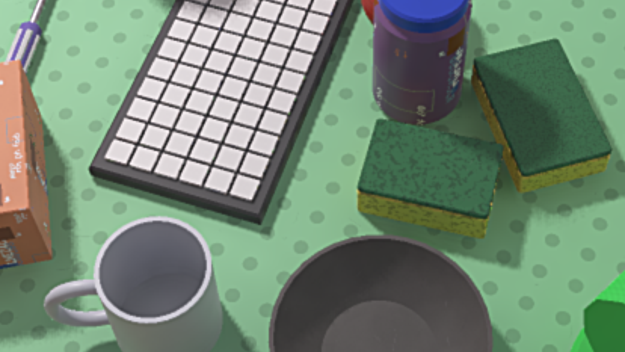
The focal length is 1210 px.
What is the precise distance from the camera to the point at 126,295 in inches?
32.32

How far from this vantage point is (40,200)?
0.830m

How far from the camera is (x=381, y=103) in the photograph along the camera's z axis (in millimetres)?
886

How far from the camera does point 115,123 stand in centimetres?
88.3

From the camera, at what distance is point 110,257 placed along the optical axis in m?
0.771

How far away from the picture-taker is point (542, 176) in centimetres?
84.4

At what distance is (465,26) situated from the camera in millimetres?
808

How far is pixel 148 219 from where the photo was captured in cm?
76.8

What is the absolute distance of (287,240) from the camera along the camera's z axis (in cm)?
84.6
